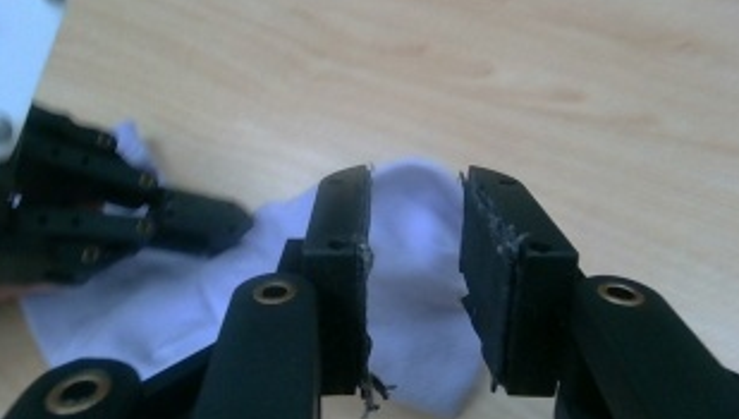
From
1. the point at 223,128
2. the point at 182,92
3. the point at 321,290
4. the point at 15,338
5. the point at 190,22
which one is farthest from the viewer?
the point at 190,22

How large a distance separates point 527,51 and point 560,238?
23.8 centimetres

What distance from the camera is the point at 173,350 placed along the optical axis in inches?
7.94

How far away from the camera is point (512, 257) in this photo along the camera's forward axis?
7.6cm

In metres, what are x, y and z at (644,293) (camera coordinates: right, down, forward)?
(0.037, 0.011, 0.071)

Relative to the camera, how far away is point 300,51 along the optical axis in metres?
0.311

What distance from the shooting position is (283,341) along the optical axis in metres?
0.062

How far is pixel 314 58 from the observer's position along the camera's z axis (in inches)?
12.03

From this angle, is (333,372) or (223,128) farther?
(223,128)

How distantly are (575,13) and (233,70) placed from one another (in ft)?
0.673

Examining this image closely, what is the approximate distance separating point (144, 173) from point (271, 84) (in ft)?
0.368

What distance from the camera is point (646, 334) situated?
63 millimetres

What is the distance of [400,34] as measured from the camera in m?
0.308

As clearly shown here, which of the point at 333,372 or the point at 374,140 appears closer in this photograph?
the point at 333,372

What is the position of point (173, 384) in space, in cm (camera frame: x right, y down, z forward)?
(-2.4, 2.1, 6.3)

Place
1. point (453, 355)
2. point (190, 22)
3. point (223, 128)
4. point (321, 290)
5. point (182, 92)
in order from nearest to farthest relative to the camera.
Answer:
1. point (321, 290)
2. point (453, 355)
3. point (223, 128)
4. point (182, 92)
5. point (190, 22)

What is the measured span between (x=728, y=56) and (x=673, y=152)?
77mm

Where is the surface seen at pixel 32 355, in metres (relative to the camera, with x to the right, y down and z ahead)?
(-0.143, 0.062, 0.221)

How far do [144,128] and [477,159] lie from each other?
0.184m

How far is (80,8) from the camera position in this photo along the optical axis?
36.7 centimetres

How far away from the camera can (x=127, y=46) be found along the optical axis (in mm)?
335

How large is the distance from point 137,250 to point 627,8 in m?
0.291

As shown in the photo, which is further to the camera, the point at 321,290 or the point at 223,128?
the point at 223,128
